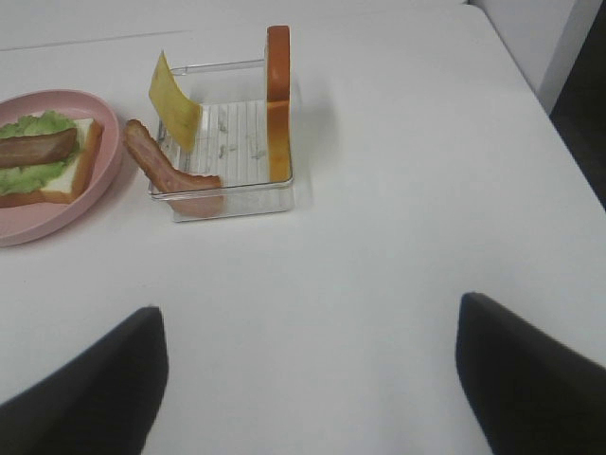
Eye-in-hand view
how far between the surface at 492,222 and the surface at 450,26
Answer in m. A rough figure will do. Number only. 0.32
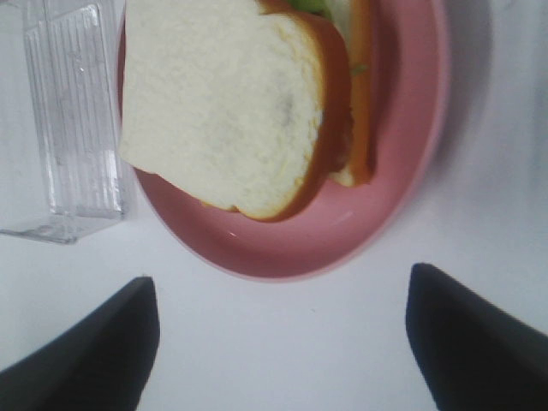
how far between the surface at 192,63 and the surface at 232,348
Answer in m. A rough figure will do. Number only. 0.20
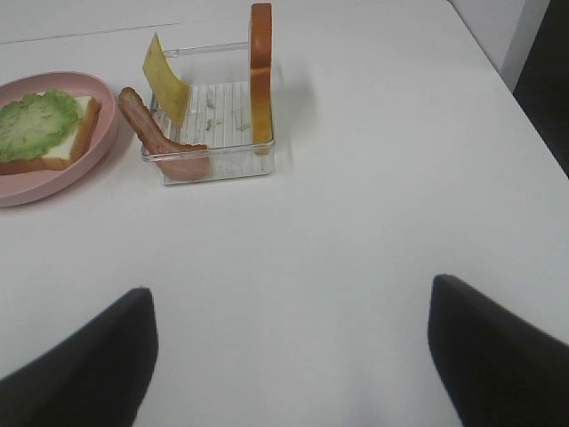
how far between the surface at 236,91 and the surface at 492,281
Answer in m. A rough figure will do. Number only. 0.37
